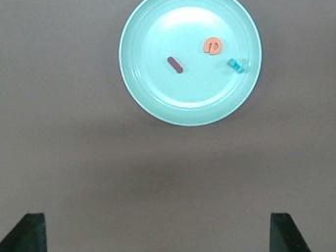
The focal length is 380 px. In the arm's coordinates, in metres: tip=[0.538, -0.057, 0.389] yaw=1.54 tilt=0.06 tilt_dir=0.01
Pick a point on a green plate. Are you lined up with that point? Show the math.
Green plate: at (152, 98)
Going straight down, the gripper lands at: (175, 81)
Offset right in the image ≈ -0.033 m
Offset up in the image ≈ -0.022 m
Image right, in the arm's axes = (cos(yaw), sin(yaw)) = (cos(1.54), sin(1.54)) = (0.031, 1.000)
Image up, in the arm's axes = (-sin(yaw), cos(yaw)) = (-1.000, 0.031)
Move = offset right × image right + offset up × image up = -0.033 × (0.031, 1.000) + (-0.022) × (-1.000, 0.031) = (0.021, -0.034) m
New position = tip + move = (0.538, -0.057) + (0.021, -0.034) = (0.559, -0.091) m
Length of the move = √(0.021² + (-0.034)²) = 0.040 m
Lined up (within 0.02 m)? 0.040 ≥ 0.02, so no
